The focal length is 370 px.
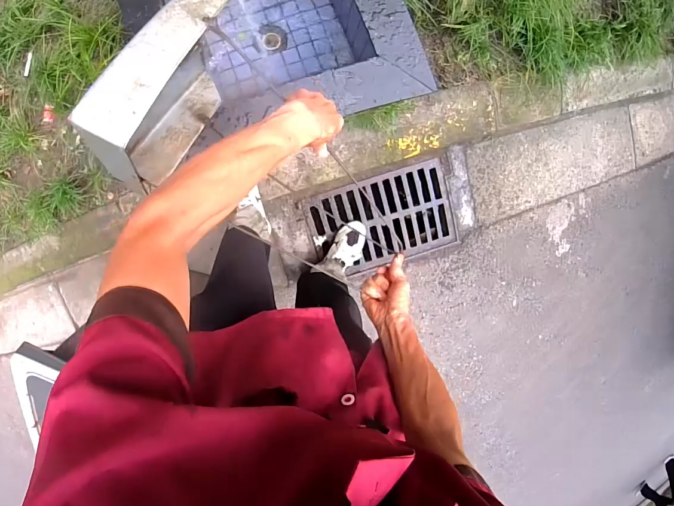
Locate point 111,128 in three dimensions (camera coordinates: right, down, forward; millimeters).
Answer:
(-269, -156, 368)

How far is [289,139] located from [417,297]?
104.3 cm

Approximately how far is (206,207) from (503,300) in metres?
1.339

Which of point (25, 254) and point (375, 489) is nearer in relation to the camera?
point (375, 489)

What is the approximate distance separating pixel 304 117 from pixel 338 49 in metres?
0.727

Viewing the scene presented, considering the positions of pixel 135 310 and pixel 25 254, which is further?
pixel 25 254

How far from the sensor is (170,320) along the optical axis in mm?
214

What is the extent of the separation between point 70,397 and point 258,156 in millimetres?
261

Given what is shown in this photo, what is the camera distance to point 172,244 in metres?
0.255

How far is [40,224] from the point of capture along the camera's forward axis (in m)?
0.994

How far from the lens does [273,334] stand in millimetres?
473

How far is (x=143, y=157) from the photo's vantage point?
0.636 m

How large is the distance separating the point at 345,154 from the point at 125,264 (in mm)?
927

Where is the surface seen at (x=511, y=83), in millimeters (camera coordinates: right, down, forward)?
(611, -541, 1025)

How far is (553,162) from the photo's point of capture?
3.941ft

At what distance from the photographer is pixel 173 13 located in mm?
388

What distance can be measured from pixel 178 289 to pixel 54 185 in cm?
109.6

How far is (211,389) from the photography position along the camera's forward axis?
393 mm

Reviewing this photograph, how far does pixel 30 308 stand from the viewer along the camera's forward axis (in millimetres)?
1170

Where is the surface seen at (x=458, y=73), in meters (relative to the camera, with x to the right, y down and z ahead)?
(0.408, -0.547, 1.012)
